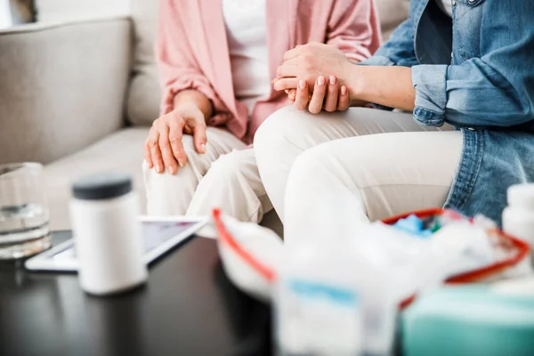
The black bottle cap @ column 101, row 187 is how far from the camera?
796 millimeters
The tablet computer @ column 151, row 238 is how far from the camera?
960 millimeters
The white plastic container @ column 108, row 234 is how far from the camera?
812 millimeters
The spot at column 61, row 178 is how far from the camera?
1418 millimeters
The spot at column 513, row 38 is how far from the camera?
1000 millimeters
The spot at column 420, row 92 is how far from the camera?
1046 millimeters
